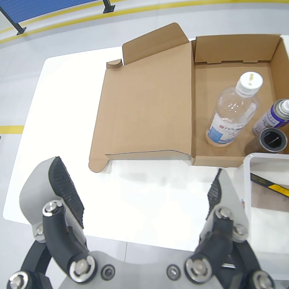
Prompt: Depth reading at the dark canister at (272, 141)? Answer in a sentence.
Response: The camera depth at the dark canister at (272, 141) is 29.5 centimeters.

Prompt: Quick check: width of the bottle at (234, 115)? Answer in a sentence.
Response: A grasp on the bottle at (234, 115) requires a jaw opening of about 6.3 centimeters.

